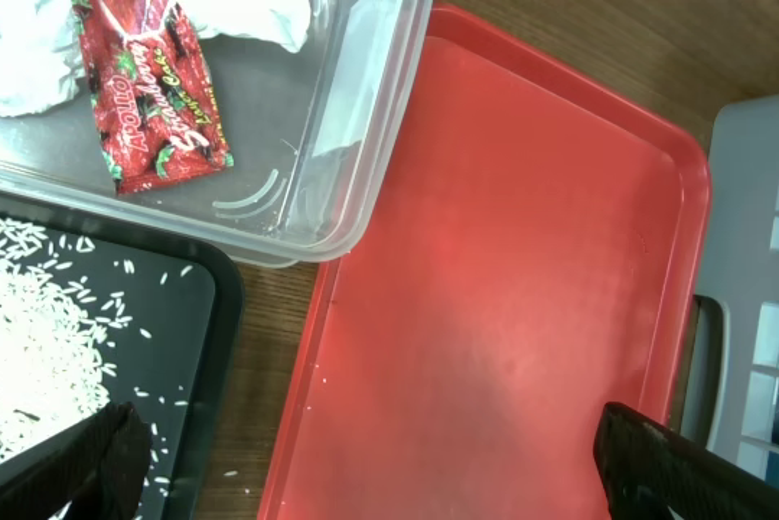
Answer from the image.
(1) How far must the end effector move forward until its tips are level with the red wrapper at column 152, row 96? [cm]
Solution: About 15.6 centimeters.
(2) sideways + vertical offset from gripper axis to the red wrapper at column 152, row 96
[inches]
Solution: 4.0 inches to the left / 1.8 inches up.
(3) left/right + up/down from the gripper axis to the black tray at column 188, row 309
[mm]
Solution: 94 millimeters to the left / 55 millimeters down.
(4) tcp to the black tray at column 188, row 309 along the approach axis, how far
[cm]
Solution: About 13.3 centimeters.
